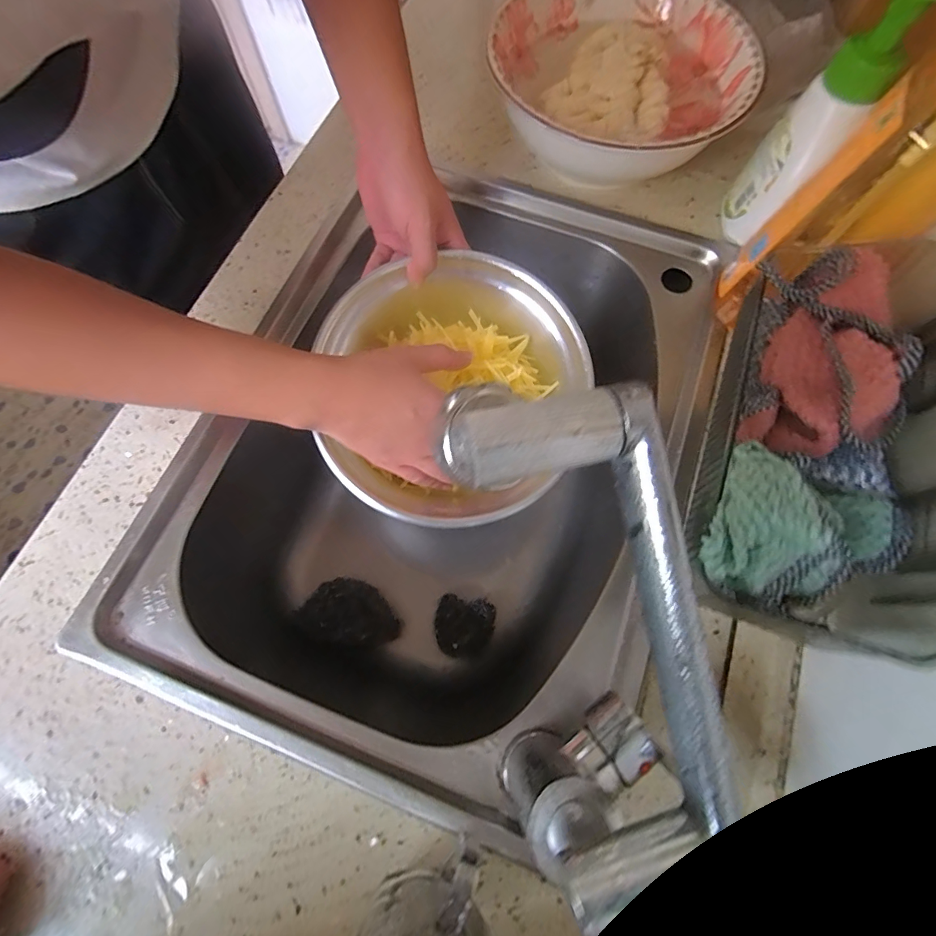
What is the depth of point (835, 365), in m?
0.24
